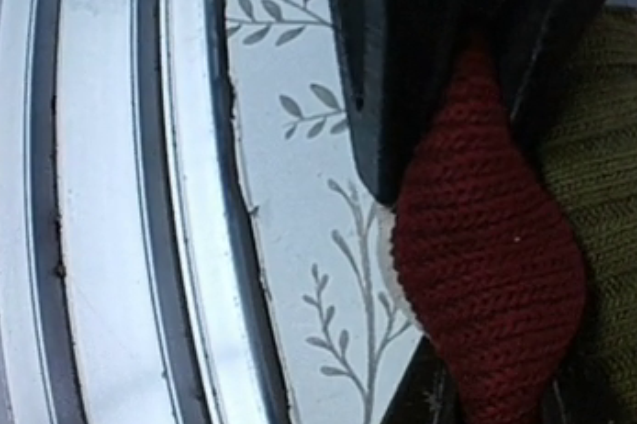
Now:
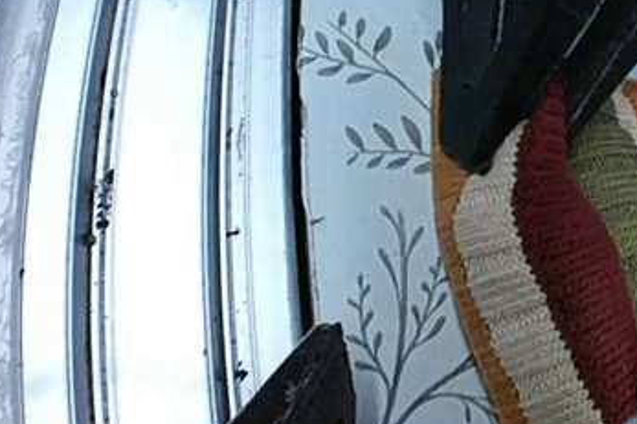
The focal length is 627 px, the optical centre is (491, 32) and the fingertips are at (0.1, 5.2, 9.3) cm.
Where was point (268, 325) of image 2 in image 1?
[221, 337]
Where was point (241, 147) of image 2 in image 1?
[179, 144]
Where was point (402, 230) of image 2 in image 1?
[357, 204]
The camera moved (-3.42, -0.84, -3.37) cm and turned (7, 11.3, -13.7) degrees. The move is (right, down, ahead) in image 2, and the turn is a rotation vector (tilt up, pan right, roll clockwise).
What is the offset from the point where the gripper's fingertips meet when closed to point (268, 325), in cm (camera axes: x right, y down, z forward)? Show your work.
Match in image 1: (221, 337)
Lens distortion: too large to triangulate
Depth by eye ≈ 11.2 cm
Right of the camera ≈ -4.5 cm
Down from the camera ≈ 5.9 cm
From the fingertips = (right, down, depth) - fingertips = (-4.5, 5.9, 11.2) - (0.1, 5.2, 9.3) = (-4.6, 0.7, 1.9) cm
Between the fingers? maybe
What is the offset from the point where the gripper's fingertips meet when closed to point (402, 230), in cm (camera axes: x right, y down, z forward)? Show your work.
Match in image 1: (357, 204)
Lens distortion: small
Without the rotation = (357, 204) rotated by (-7, -11.3, 13.7) degrees = (160, 248)
Disparity in x = 160 - 402 = -242 px
Pixels from centre = 160 - 491 = -331 px
Depth = (focal length * move right - pixels from centre * move ahead) / disparity = (627 * (-3.42) - (-331) * (-3.37)) / (-242) = (-2144.34 - 1115.47) / (-242) = -3259.81 / (-242) = 13.5 cm
Right of the camera ≈ -2.0 cm
Down from the camera ≈ 4.4 cm
From the fingertips = (right, down, depth) - fingertips = (-2.0, 4.4, 13.5) - (0.1, 5.2, 9.3) = (-2.1, -0.8, 4.2) cm
Between the fingers? no
